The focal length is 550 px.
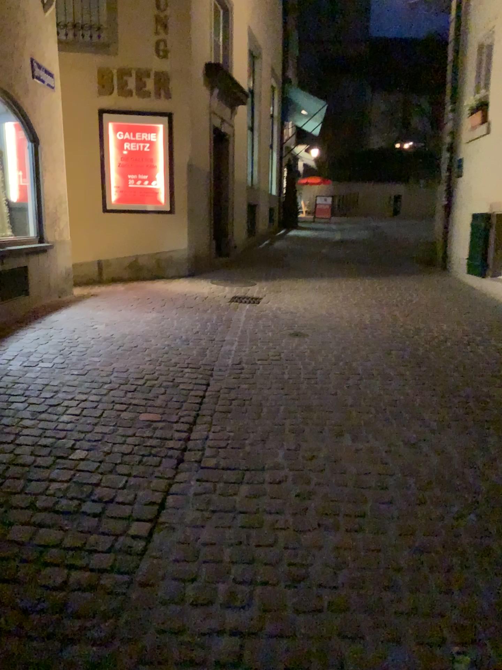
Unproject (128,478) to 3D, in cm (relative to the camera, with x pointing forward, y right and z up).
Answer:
(253, -56, -69)

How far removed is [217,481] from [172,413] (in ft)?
2.70

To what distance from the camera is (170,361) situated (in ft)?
13.8

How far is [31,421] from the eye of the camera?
3035 mm

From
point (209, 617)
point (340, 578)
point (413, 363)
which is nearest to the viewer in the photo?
point (209, 617)

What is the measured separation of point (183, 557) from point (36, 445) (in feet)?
3.73

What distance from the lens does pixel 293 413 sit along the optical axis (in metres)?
3.34

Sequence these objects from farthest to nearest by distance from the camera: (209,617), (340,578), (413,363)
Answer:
(413,363) → (340,578) → (209,617)

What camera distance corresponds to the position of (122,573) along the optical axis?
193 cm

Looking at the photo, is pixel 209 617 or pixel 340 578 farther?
pixel 340 578

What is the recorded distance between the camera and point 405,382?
3854mm

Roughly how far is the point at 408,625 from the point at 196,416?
1.81 meters

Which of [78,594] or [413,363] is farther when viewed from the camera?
[413,363]

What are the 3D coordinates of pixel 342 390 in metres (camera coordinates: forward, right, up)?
(3.73, 0.62, -0.42)

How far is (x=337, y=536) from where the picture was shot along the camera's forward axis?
2.14 metres

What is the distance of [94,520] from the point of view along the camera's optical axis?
86.7 inches

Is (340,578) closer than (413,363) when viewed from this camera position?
Yes

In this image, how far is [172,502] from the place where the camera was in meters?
2.37

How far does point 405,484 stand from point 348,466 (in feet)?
0.96

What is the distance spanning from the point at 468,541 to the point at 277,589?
2.54ft

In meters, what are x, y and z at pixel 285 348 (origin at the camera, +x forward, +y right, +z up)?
(4.70, 0.30, -0.17)

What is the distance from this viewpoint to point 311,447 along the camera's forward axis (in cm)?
289

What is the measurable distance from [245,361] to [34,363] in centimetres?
156
